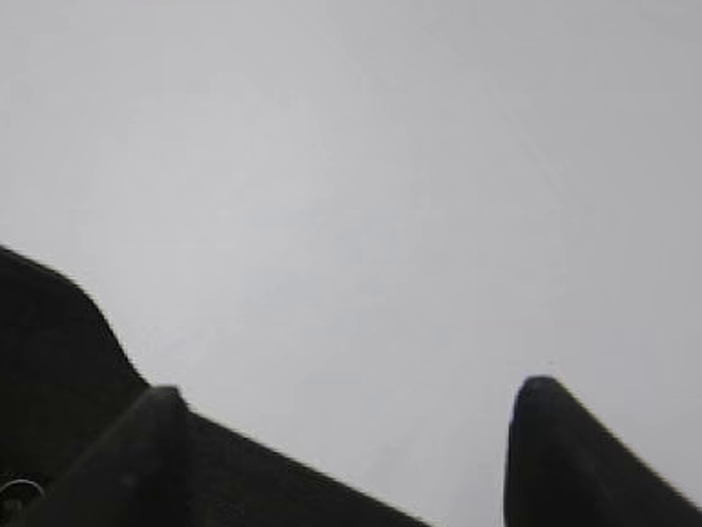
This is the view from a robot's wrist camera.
- Where along the depth axis is the surface at 443,104, counting from the camera (m)? Return JSON.
- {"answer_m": 0.345}
- From where this photo was taken, how far away is the surface at 256,144 (m)? Return JSON.
- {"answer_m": 0.338}
- From the camera, how far is the surface at 298,307 (m)? Return JSON.
- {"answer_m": 0.318}
